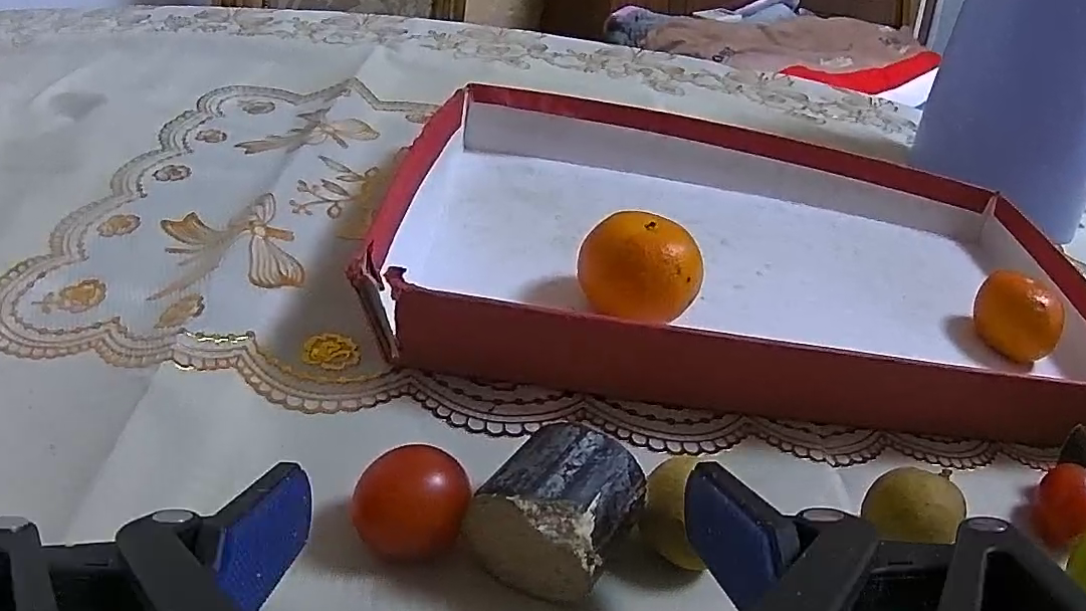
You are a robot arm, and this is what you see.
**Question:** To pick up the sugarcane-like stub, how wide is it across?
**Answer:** 2.9 centimeters

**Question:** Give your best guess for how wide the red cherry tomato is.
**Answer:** 2.5 centimeters

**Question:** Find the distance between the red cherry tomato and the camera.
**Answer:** 16.0 centimeters

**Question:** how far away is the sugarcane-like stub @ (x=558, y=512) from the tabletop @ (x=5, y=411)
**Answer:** 15.8 centimeters

